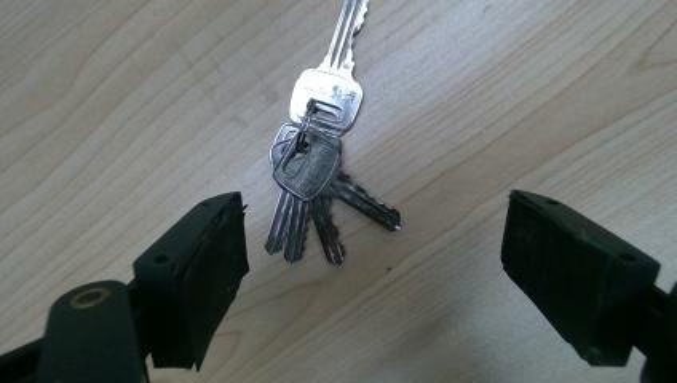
estimated depth of pixel (623, 297): 6 centimeters.
depth of pixel (597, 219): 13 centimeters.
depth at pixel (114, 230): 15 centimeters.
pixel (366, 77) depth (from camera): 13 centimeters.
point-to-point distance pixel (366, 77)–pixel (179, 85): 7 centimeters.
